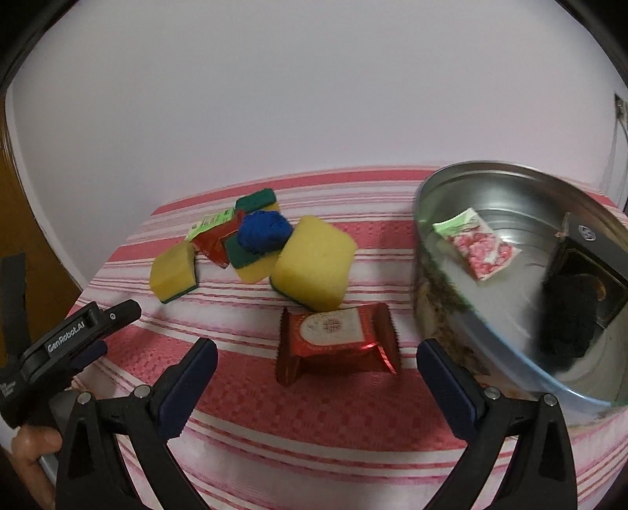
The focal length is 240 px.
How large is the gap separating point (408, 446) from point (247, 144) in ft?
1.681

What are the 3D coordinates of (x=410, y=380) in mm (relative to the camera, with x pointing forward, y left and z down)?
(130, -59, 70)

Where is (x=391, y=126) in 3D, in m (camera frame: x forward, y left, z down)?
(0.362, -0.134, -0.248)

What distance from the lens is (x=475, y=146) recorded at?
34.3cm

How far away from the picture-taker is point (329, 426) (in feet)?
0.390

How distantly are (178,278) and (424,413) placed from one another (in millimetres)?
247

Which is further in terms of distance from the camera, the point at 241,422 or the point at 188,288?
the point at 188,288

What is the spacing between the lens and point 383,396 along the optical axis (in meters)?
0.127

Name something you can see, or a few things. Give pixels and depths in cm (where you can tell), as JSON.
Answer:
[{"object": "red foil snack packet", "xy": [337, 339]}, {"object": "large yellow sponge", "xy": [314, 263]}, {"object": "round metal tin", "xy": [431, 219], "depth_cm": 20.6}, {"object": "green-white packet", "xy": [209, 223]}, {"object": "dark box", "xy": [589, 251]}, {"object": "blue yarn ball", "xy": [265, 232]}]

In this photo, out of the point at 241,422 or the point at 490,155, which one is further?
the point at 490,155

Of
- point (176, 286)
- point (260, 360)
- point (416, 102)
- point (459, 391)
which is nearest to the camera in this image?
point (459, 391)

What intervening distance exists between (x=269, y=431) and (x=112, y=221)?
0.922m

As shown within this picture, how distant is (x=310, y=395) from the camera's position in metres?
0.137

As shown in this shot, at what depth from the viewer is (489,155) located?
13.57 inches

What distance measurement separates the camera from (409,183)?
32.4 cm

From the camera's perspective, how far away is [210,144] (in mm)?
434

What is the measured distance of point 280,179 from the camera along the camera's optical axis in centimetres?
42.3

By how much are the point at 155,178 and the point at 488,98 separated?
77.0cm
